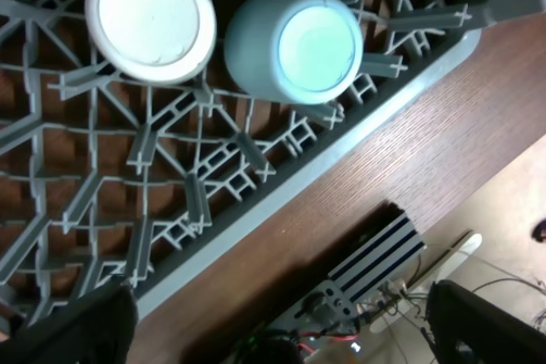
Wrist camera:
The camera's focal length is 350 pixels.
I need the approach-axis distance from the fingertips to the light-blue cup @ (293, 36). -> About 12.2 centimeters.
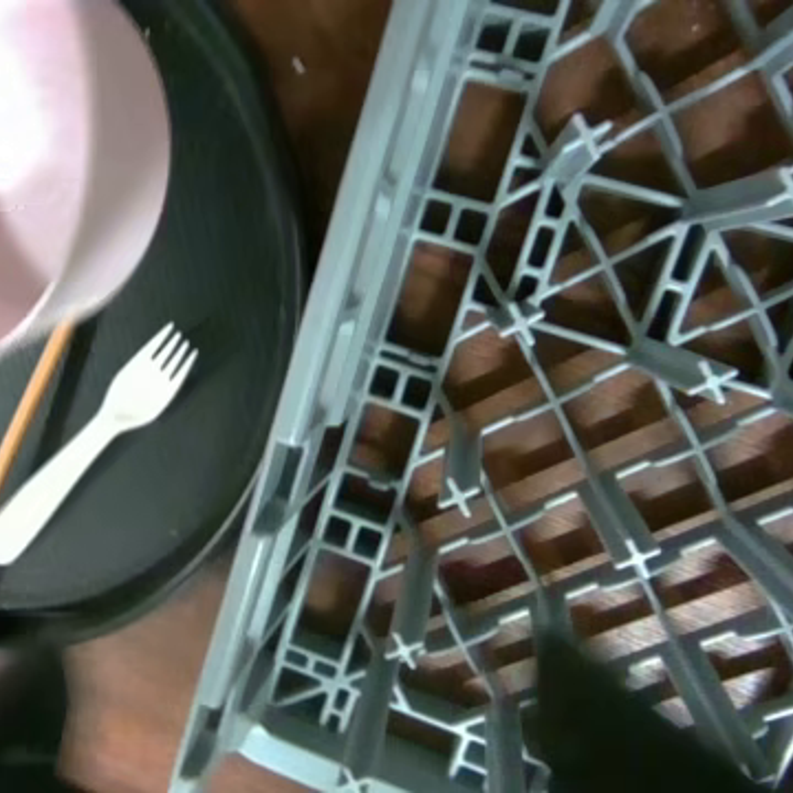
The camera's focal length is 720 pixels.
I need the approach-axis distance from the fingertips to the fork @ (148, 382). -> About 22.4 centimeters.
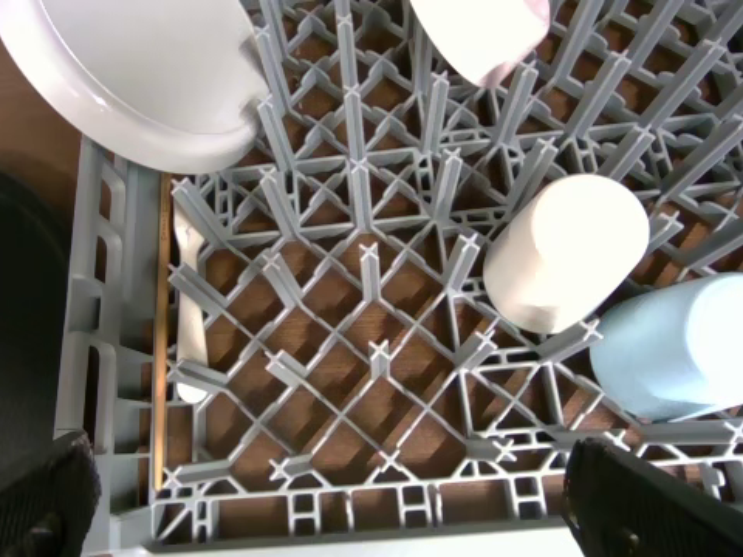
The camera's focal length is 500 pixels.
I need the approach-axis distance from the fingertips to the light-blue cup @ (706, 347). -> About 12.3 centimeters.
